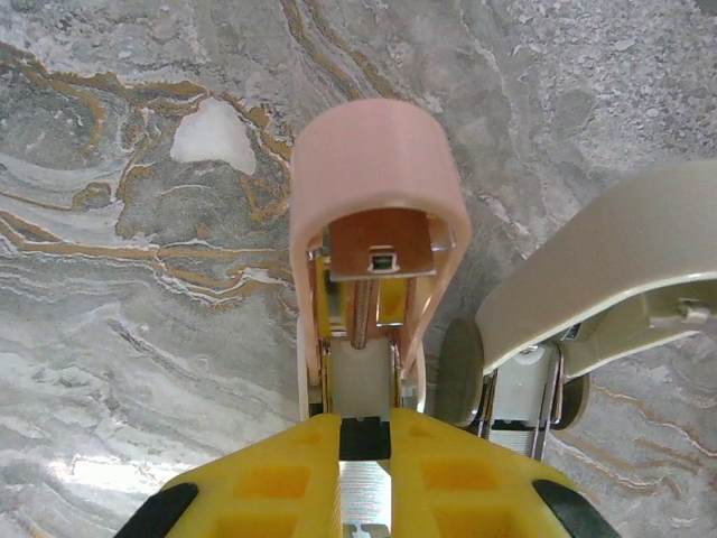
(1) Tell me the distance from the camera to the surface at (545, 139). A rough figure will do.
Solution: 0.12 m
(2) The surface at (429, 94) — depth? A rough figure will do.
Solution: 0.12 m
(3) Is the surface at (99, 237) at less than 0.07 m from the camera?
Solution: no
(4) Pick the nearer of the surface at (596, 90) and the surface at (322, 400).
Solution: the surface at (322, 400)
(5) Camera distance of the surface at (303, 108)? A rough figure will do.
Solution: 0.11 m
